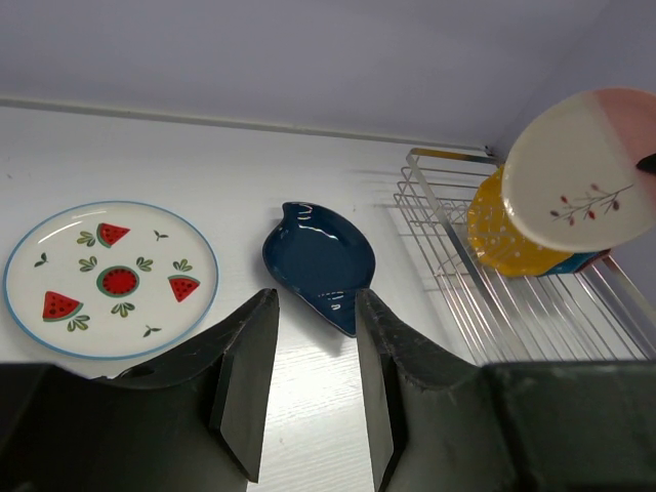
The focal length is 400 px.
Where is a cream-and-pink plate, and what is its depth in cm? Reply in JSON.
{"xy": [577, 195], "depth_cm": 49.3}
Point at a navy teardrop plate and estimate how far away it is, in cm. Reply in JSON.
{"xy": [315, 253], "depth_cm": 54.4}
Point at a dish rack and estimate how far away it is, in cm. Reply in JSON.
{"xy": [590, 315], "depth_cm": 71.9}
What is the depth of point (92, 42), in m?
0.556
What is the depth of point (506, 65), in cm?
82.7
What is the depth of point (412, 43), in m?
0.719
